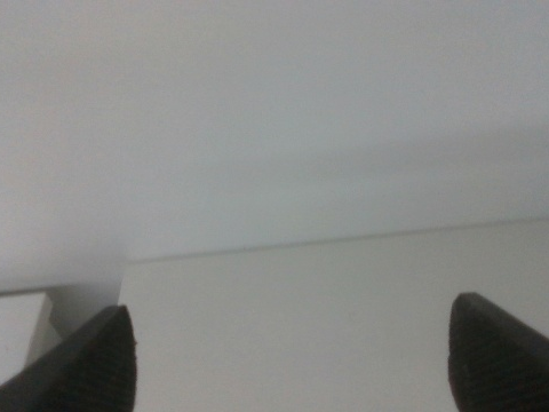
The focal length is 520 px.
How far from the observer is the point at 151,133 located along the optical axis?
577mm

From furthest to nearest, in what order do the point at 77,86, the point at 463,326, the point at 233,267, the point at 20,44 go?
the point at 233,267 → the point at 77,86 → the point at 20,44 → the point at 463,326

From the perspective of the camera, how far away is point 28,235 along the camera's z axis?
67.8 cm

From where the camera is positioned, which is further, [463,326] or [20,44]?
[20,44]

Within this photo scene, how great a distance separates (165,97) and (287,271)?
27.3 cm

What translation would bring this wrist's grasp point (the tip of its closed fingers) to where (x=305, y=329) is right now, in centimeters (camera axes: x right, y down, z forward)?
(3.1, 11.7, 49.3)

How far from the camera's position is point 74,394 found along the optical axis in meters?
0.089

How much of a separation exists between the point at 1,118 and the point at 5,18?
11.4cm

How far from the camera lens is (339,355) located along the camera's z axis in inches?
22.93

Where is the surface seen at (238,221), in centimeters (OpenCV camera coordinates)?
(-4.7, 2.0, 67.3)

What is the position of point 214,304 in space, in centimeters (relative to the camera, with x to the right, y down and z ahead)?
(-7.6, 12.5, 65.5)

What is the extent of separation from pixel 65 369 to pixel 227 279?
1.959 ft

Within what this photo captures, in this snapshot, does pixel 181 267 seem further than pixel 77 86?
Yes

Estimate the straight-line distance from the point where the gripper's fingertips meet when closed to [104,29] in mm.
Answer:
456

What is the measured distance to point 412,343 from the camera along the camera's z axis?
1.903 feet

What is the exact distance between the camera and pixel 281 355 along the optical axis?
0.592m

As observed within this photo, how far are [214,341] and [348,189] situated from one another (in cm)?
24.6

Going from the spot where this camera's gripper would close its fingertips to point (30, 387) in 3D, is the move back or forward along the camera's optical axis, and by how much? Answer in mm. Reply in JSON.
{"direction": "back", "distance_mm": 35}

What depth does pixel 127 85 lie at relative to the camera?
0.536m

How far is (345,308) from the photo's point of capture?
2.052 feet

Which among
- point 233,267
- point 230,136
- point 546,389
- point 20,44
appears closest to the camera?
point 546,389

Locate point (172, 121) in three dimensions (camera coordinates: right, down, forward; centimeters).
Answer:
(-11.1, -9.2, 56.7)

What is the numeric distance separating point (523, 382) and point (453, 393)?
0.034m

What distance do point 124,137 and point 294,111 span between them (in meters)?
0.191

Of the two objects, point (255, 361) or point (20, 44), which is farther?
point (255, 361)

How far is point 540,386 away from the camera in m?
0.079

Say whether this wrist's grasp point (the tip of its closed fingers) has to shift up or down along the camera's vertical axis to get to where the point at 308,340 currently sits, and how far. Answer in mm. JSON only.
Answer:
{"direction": "down", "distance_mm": 127}
